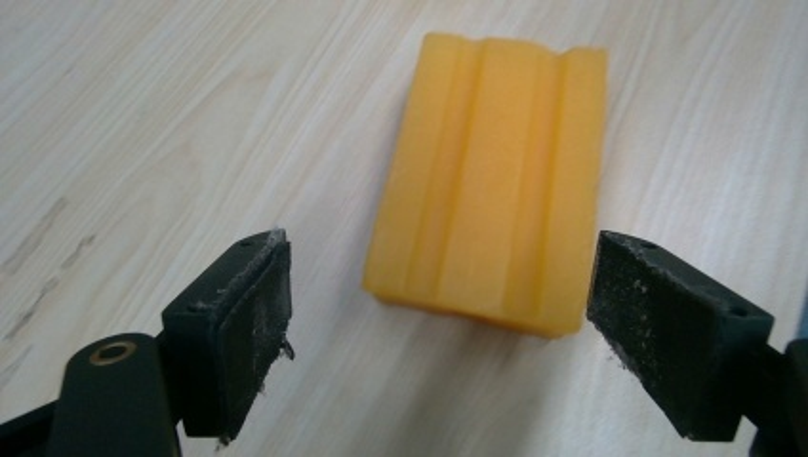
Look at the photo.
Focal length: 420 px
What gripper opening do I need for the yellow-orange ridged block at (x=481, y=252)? 6.8 cm
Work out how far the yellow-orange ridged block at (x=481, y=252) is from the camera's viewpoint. 13.2 cm
